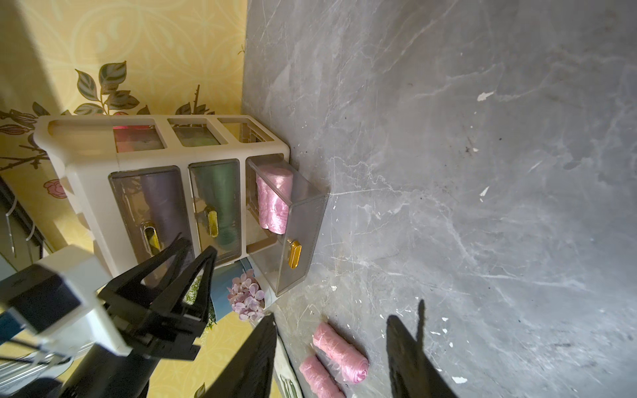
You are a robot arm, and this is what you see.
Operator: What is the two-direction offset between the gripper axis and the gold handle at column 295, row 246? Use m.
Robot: 0.05 m to the left, then 0.11 m down
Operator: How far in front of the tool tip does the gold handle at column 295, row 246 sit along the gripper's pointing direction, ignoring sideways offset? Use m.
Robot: Around 0.20 m
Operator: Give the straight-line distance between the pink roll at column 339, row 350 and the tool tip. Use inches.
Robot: Around 12 in
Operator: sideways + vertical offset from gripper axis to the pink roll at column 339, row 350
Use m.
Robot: 0.02 m to the right, then 0.26 m down
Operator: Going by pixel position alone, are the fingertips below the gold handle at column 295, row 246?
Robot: Yes
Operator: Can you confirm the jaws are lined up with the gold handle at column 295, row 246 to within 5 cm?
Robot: No
